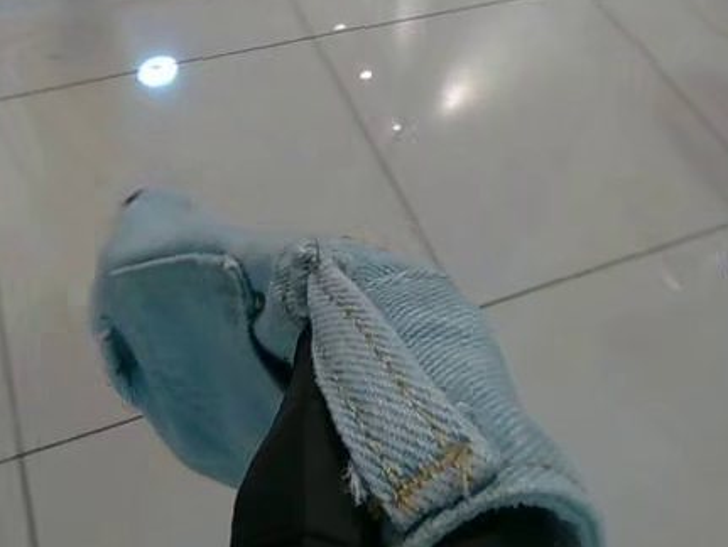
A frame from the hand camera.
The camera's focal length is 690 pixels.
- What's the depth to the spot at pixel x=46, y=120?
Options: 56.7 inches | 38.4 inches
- 38.4 inches
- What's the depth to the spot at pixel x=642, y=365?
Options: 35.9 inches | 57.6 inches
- 35.9 inches
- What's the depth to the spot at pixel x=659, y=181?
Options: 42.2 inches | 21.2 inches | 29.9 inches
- 42.2 inches
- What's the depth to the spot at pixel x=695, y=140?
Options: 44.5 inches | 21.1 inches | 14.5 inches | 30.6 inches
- 44.5 inches
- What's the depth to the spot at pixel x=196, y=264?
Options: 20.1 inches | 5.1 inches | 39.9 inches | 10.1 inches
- 5.1 inches
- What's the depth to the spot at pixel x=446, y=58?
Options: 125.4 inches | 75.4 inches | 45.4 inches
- 45.4 inches
